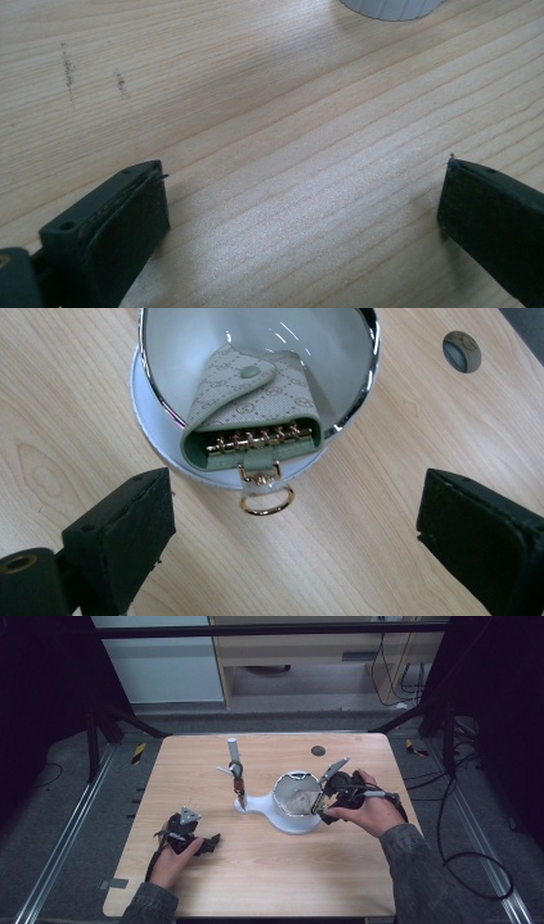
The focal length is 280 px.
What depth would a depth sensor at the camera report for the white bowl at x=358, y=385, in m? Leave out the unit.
0.138

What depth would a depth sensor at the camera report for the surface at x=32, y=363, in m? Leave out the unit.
0.201

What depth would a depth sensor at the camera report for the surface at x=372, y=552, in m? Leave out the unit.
0.232

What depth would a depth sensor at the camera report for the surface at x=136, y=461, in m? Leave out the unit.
0.205

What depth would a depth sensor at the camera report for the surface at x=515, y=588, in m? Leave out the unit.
0.061

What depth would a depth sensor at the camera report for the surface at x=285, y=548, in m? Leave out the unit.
0.216

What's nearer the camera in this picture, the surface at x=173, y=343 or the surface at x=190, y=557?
surface at x=173, y=343

